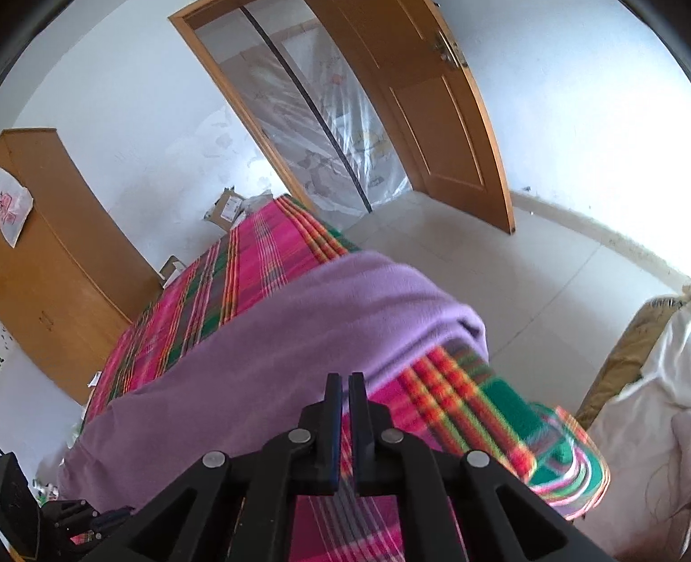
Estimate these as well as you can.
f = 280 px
Query: Which one is more distant from the lens: point (334, 524) or point (423, 293)?
Result: point (423, 293)
Query: Of point (313, 151) and point (569, 216), which one is farther from the camera?
Result: point (313, 151)
Query: When you look at this picture and think about how far things are from the camera, which would you say is nearer, point (259, 78) or point (509, 319)?
Result: point (509, 319)
